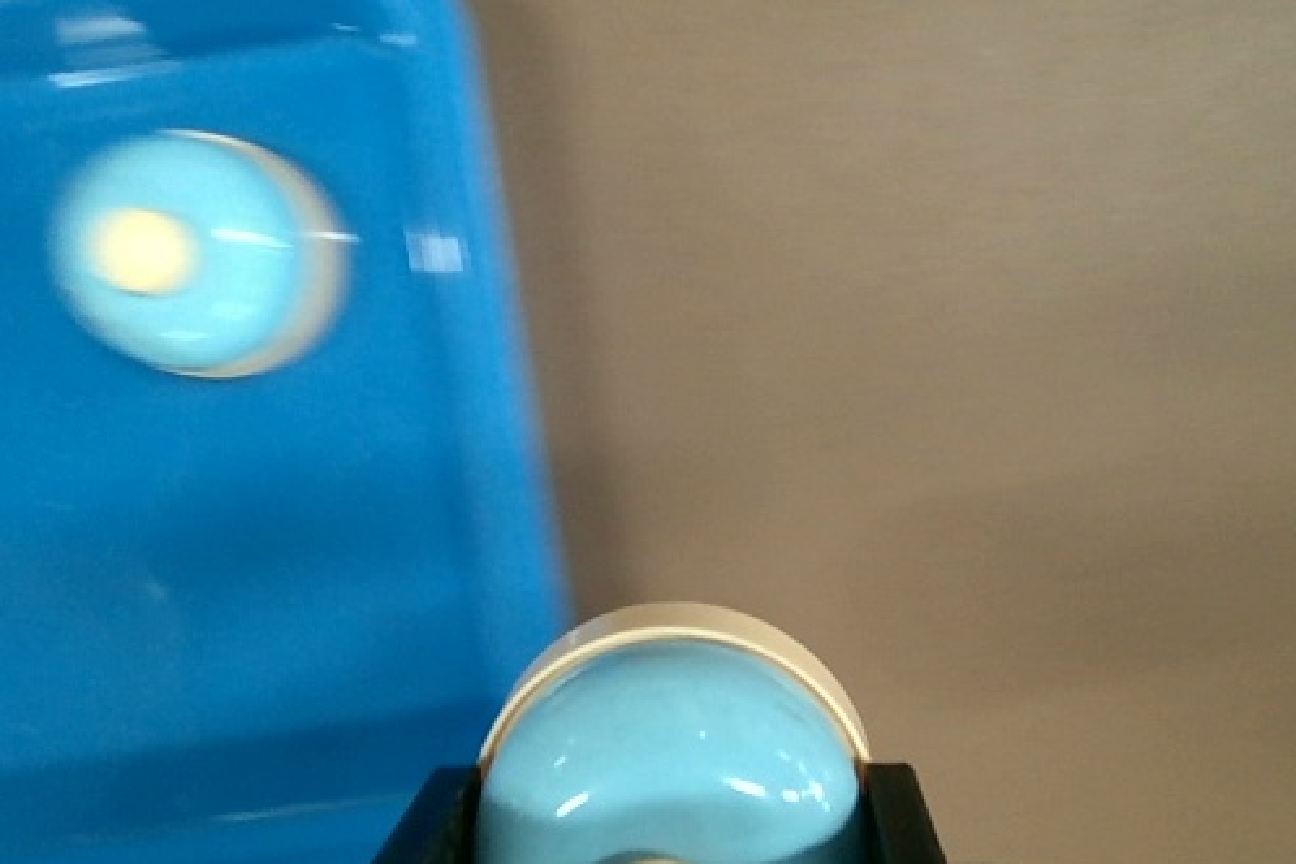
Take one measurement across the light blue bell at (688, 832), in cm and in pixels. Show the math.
True span ~ 5.2 cm
Edge pixels: (477, 832), (862, 832)
Apparent span = 862 - 477 = 385 px
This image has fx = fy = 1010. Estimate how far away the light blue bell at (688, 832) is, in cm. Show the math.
Distance from the camera = focal length * true span / apparent span = 1010 * 5.2 / 385 = 13.6 cm
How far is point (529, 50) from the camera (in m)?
0.274
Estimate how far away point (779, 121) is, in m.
0.279
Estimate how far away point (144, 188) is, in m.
0.238
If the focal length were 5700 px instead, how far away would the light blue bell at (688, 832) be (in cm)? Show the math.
Distance from the camera = focal length * true span / apparent span = 5700 * 5.2 / 385 = 77.0 cm
